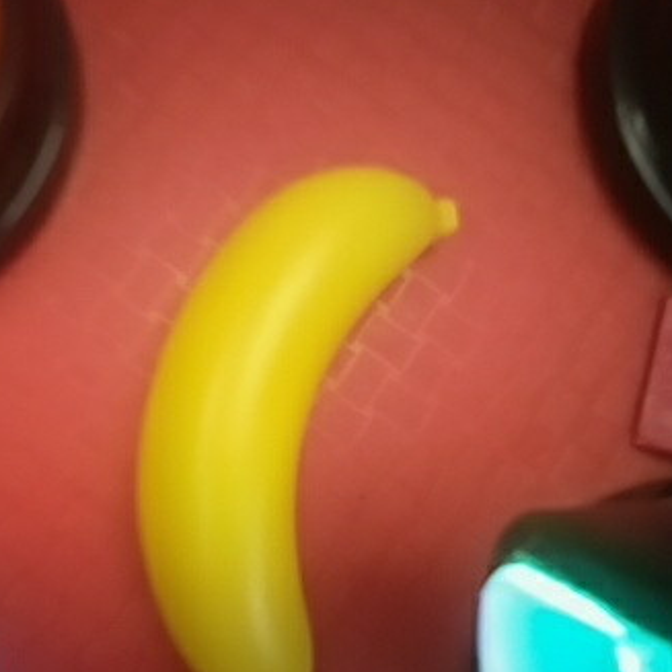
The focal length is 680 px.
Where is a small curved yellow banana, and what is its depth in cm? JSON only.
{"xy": [276, 305], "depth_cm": 10.1}
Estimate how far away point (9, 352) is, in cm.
11.8
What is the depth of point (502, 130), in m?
0.127
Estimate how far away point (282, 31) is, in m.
0.127
